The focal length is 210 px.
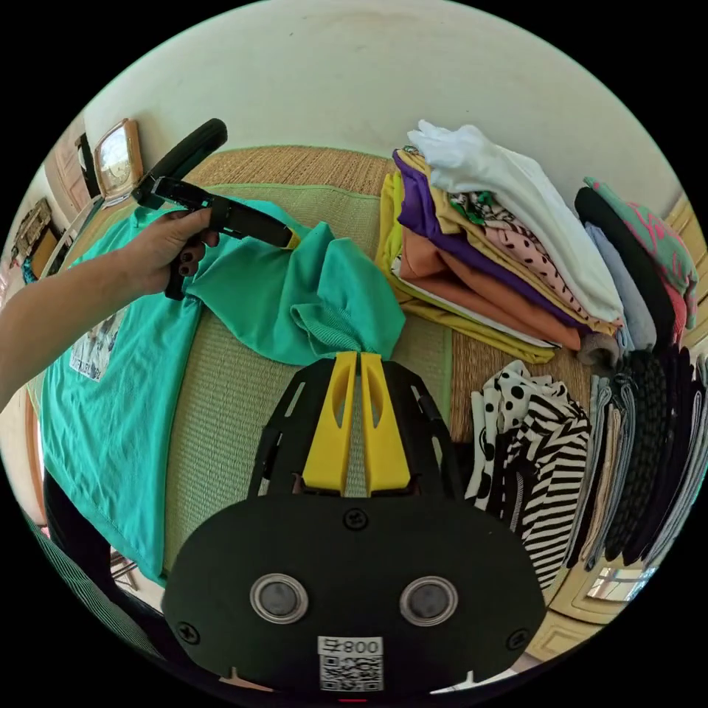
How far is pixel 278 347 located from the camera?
0.759ft

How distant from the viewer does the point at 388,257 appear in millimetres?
276

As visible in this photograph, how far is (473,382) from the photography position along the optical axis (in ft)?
0.91

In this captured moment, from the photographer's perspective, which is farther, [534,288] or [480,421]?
[480,421]

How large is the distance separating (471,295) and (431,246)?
85 millimetres

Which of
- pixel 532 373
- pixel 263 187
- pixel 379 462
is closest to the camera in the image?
pixel 379 462

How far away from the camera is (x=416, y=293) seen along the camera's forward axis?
10.31 inches

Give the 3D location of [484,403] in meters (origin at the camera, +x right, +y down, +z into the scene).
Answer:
(0.171, 0.057, 0.243)

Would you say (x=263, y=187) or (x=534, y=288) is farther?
(x=263, y=187)

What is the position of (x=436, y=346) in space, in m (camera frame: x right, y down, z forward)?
(0.115, -0.019, 0.283)

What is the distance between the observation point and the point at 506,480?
185mm

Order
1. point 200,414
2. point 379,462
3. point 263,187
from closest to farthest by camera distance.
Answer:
point 379,462
point 200,414
point 263,187

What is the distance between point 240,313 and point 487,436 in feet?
1.16

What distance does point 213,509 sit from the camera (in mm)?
173

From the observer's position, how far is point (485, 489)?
0.645 feet

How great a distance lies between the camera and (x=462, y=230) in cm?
14.7

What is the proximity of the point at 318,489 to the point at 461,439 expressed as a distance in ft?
0.84

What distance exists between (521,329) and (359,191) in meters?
0.44

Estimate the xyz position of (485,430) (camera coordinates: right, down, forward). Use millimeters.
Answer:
(164, 89, 225)

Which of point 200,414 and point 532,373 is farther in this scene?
point 532,373

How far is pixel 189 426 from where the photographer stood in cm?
20.4

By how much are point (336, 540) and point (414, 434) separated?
4.6 centimetres

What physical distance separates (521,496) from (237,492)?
0.34m
